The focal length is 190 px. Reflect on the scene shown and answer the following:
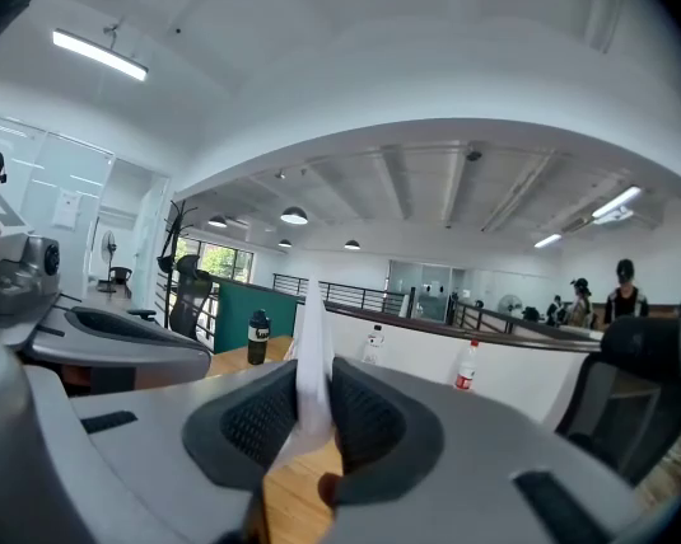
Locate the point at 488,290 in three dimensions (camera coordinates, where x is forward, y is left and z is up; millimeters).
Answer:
(4757, -4123, -521)

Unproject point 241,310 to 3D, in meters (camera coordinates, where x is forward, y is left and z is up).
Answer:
(1.199, 0.677, -0.273)

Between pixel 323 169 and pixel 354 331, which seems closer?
pixel 354 331

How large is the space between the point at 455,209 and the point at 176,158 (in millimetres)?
5943

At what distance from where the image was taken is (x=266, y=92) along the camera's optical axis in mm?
1600

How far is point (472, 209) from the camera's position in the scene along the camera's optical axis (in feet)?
13.756

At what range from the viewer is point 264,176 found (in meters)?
3.851

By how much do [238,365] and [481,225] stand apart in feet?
20.676

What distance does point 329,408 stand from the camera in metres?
0.087

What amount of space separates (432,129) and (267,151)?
1289mm

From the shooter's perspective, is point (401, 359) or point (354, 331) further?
point (354, 331)

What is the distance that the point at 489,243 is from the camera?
4741 millimetres

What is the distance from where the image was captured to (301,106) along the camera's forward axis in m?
1.341

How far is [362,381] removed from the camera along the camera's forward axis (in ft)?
0.251

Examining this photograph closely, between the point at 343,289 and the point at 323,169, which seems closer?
the point at 323,169

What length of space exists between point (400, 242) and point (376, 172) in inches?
102.64

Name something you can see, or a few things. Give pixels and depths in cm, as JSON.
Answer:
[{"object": "white cloth", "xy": [311, 359], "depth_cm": 9.3}]

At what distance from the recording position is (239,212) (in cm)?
536.6
